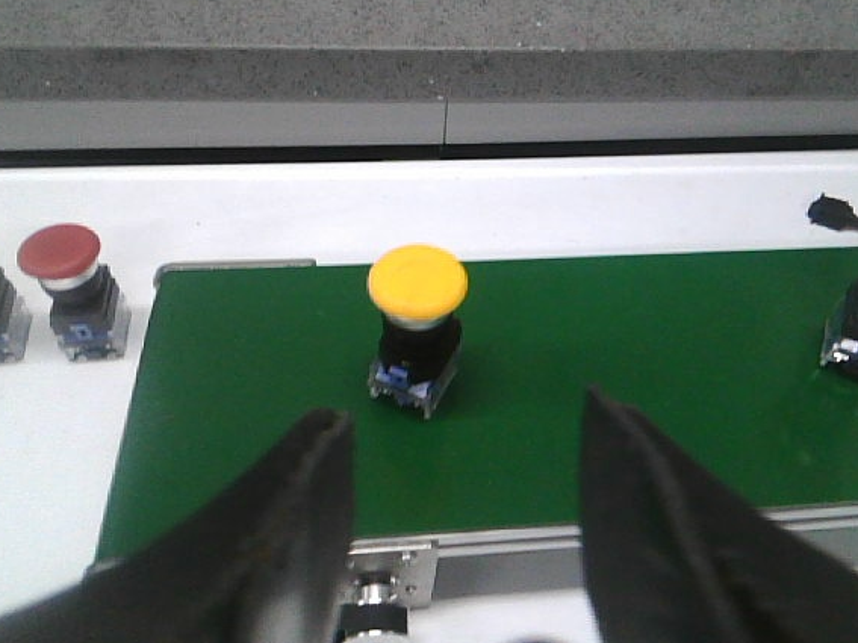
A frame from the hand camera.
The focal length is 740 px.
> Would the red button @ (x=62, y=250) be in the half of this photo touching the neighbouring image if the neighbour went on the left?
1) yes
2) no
1
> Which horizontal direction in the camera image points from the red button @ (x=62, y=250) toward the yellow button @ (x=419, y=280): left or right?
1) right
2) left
1
